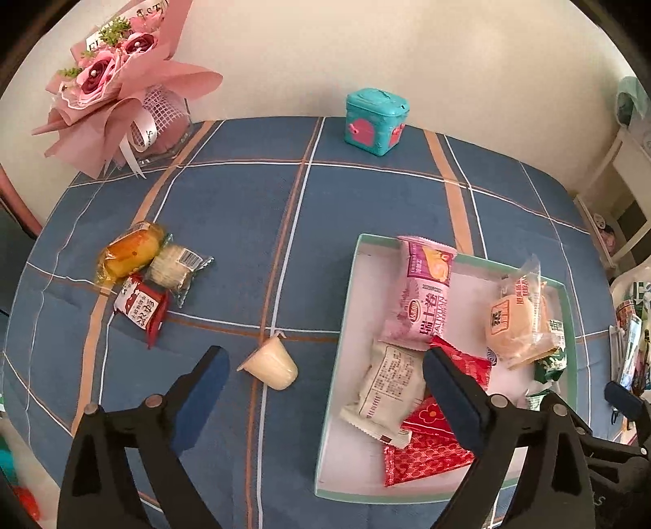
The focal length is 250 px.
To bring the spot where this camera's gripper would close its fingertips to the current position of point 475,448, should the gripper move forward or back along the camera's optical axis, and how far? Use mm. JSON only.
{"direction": "back", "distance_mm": 77}

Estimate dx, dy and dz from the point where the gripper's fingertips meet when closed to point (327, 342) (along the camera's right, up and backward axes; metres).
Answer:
(0.003, -0.020, -0.087)

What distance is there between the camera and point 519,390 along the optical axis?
18.8cm

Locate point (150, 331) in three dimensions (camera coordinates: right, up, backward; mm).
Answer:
(-165, -49, -192)

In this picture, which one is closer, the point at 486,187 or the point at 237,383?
the point at 237,383

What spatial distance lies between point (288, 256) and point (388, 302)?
4.34 inches

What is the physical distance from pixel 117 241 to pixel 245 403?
21.8 centimetres

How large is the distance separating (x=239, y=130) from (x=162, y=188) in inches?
6.96

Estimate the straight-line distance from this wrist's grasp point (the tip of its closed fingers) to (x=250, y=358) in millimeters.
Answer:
73

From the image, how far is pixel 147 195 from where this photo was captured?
0.300 meters

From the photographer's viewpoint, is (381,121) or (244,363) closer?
(244,363)

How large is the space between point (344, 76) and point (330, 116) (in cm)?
8.9

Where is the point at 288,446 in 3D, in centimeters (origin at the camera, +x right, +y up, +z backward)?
(-3.0, -13.9, -17.4)

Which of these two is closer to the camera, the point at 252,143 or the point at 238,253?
the point at 238,253

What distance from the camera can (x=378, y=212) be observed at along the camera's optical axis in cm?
28.2

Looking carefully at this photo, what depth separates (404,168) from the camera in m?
0.327

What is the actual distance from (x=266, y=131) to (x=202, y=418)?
1.408 feet

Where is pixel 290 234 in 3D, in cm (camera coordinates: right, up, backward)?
(-3.7, 4.9, -26.6)

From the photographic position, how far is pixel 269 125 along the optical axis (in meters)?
0.379

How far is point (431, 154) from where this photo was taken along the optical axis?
13.96 inches

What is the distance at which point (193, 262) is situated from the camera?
0.760 feet

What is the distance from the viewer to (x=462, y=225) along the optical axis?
282 mm

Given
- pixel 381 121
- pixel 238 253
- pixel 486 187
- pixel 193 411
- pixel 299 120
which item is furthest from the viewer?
pixel 299 120

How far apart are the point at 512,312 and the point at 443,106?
39.5 cm

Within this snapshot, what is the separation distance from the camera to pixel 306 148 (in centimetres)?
34.0

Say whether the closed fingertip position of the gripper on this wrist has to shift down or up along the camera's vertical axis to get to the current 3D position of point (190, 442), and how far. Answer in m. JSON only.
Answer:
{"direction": "down", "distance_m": 0.017}

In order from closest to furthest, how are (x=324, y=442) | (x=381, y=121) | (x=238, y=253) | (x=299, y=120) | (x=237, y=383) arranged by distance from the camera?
1. (x=324, y=442)
2. (x=237, y=383)
3. (x=238, y=253)
4. (x=381, y=121)
5. (x=299, y=120)
